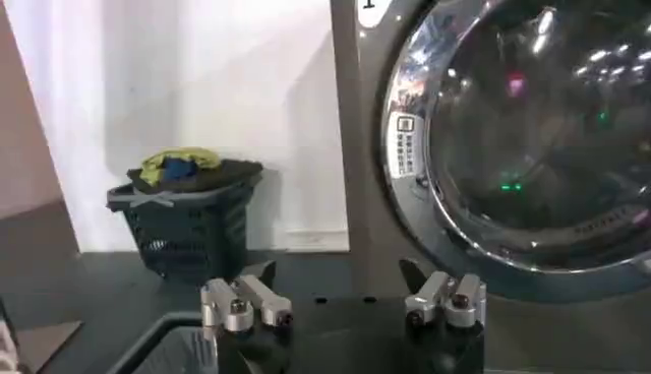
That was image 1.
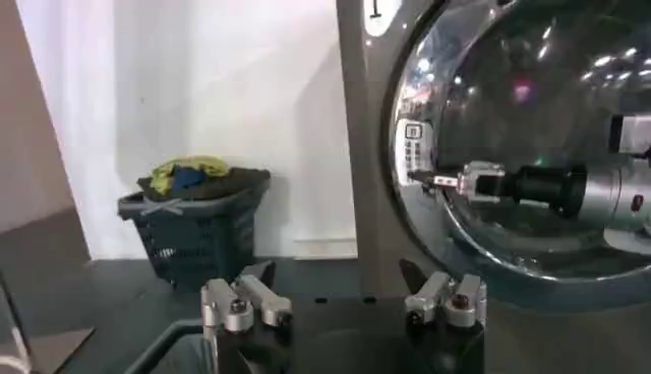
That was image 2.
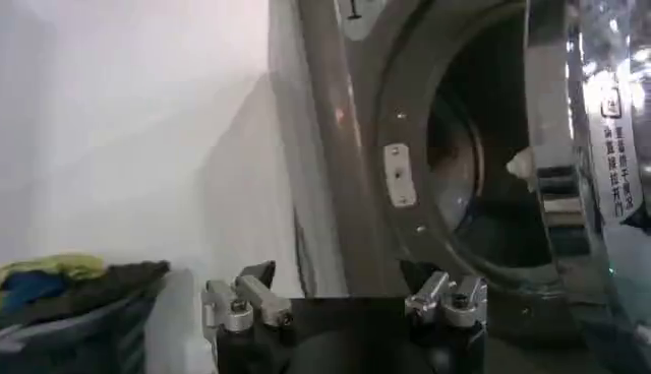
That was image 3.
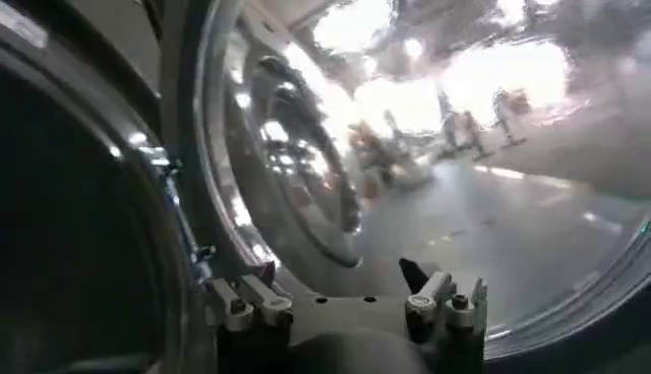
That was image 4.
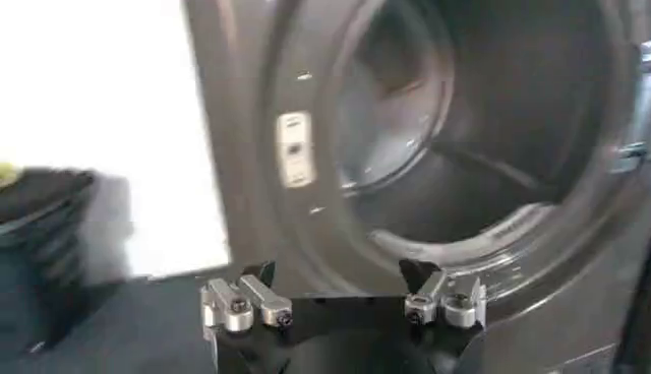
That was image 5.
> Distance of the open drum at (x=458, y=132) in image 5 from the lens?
approximately 0.93 meters
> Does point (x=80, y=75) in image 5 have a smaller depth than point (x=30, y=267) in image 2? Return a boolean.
true
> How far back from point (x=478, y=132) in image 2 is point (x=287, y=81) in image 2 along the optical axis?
approximately 0.69 meters
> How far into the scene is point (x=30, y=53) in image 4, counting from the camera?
approximately 0.33 meters
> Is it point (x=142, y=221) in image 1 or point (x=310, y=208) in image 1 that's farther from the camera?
point (x=310, y=208) in image 1
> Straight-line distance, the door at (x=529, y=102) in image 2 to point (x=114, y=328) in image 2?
approximately 1.27 meters
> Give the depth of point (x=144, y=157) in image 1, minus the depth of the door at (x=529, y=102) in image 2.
0.87 meters
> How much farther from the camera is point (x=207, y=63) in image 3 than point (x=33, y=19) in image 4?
0.72 meters
